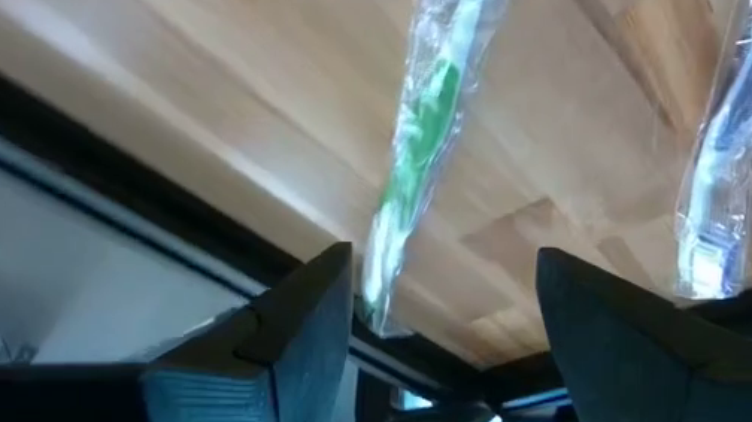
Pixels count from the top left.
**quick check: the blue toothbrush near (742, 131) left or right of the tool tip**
Right!

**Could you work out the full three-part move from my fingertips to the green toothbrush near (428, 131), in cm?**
0.3 cm left, 2.1 cm up and 4.0 cm forward to get there.

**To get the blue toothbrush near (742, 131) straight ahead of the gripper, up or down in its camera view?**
Up.

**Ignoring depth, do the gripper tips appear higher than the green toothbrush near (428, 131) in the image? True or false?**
False.

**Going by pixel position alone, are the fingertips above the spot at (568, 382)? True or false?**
True.

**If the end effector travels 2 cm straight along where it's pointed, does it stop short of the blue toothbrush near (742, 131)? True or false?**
true

